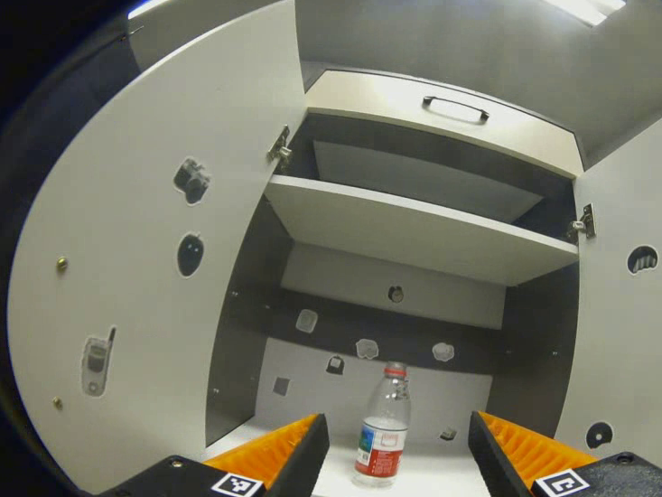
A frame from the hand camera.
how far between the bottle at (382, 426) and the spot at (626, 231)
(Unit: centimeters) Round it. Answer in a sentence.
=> The distance is about 42 centimeters.
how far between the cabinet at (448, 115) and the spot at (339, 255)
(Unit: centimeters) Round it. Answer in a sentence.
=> The distance is about 37 centimeters.
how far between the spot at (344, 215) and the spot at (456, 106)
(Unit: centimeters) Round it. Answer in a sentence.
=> The distance is about 28 centimeters.
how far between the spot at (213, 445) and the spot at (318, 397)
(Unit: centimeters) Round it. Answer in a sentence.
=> The distance is about 26 centimeters.
